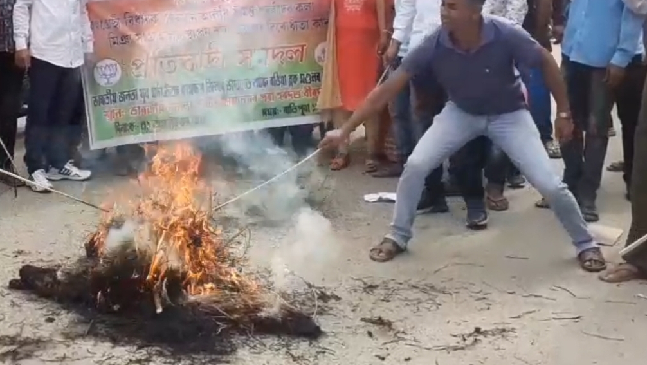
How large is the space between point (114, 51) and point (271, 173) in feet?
5.38

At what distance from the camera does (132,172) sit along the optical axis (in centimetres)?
746

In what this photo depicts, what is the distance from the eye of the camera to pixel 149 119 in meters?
7.51

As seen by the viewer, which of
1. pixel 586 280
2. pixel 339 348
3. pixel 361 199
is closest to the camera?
pixel 339 348

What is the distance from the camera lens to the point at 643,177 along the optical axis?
5.44 meters

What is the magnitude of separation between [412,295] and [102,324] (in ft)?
5.55

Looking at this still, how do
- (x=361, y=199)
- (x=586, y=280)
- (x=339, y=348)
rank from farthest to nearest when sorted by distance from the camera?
(x=361, y=199), (x=586, y=280), (x=339, y=348)

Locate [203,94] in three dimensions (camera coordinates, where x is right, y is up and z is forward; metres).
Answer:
(-1.01, 0.74, 7.60)

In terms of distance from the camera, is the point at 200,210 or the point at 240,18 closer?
the point at 200,210

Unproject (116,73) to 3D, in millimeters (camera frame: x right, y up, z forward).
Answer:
(-1712, 898, 7371)

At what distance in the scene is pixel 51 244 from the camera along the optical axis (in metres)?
5.59

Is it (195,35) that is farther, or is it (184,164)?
(195,35)

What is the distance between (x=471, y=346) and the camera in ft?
14.3

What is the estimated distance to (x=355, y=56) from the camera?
773 centimetres

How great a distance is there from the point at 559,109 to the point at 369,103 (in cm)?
117

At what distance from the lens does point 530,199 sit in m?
7.14

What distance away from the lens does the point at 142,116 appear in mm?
7490

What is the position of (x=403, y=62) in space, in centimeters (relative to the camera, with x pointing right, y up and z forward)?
(50, 76, 574)

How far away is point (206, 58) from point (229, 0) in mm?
535

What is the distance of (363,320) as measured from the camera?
181 inches

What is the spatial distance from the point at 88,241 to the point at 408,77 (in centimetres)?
213

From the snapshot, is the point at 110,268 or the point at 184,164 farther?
the point at 184,164

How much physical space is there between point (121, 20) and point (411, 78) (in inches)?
106
